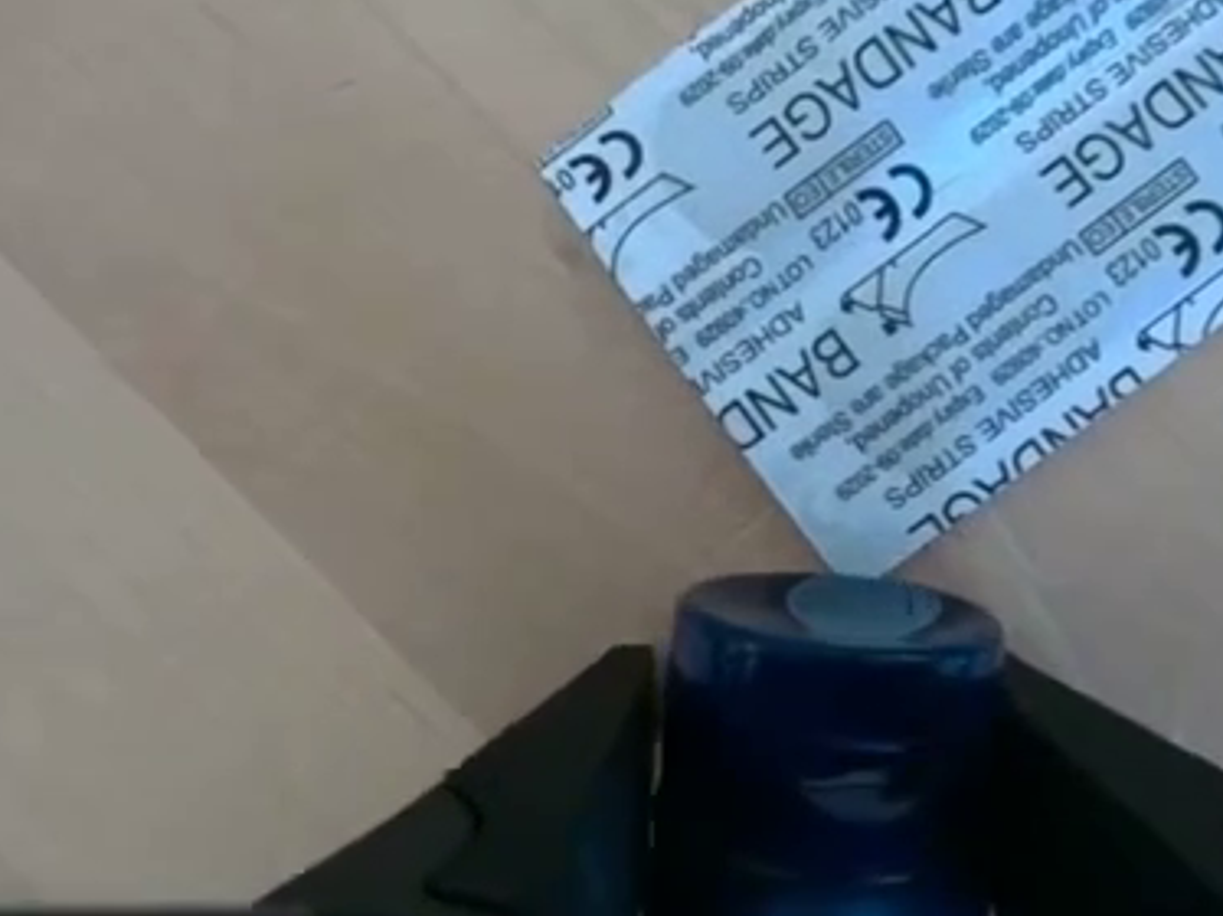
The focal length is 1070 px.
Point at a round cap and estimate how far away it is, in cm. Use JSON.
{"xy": [698, 790], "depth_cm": 8.9}
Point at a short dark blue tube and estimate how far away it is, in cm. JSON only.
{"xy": [819, 881], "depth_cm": 8.5}
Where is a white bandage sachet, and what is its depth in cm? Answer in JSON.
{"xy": [1051, 197], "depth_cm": 10.8}
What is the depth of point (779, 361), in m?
0.11
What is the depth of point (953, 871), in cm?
8.8
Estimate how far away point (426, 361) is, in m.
0.11
